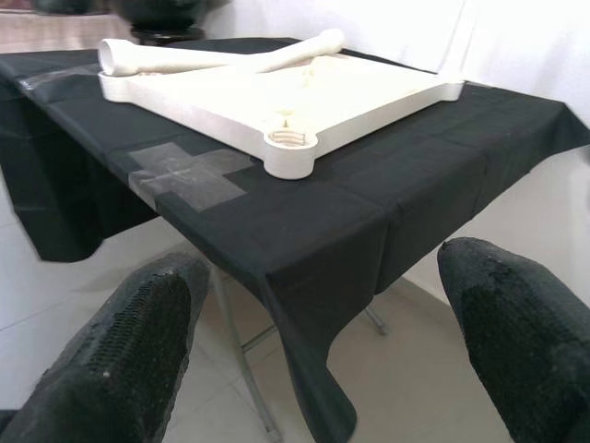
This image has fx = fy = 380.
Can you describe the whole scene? A white panel with rounded corner sockets rests on a table draped in black cloth, with loose white tubes lying on top of it and another standing at a corner. Strips of clear tape cross the cloth near the front, and a metal table leg shows below over a pale floor. Two dark, textured gripper fingers reach in from the bottom corners.
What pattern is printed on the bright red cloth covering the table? The cloth is plain black, not red.
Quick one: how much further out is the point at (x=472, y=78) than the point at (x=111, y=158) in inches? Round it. 19 inches
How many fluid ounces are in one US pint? 16 US fluid ounces
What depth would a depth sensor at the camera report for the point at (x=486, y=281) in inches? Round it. 3 inches
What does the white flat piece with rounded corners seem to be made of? It seems to be made of molded plastic.
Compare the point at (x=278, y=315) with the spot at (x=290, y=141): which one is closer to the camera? the point at (x=278, y=315)
